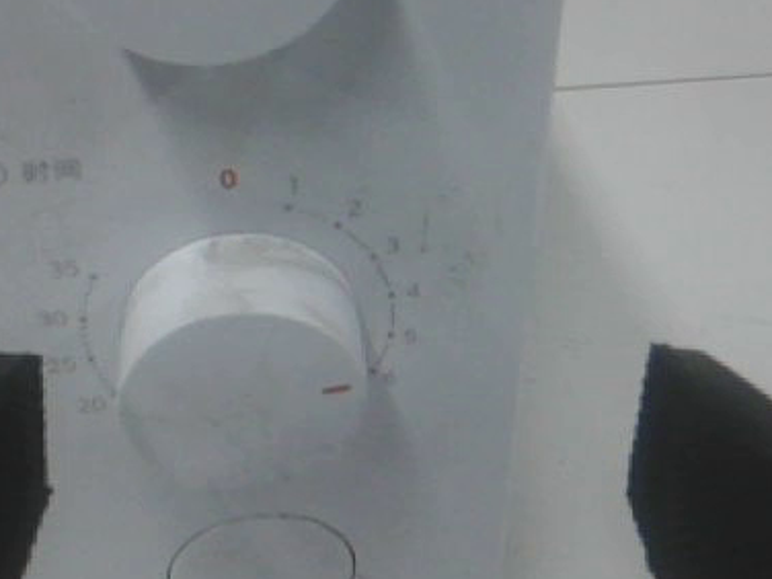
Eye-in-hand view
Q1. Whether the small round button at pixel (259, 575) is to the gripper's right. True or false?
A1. false

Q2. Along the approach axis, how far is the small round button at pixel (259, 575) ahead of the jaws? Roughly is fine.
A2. 0.05 metres

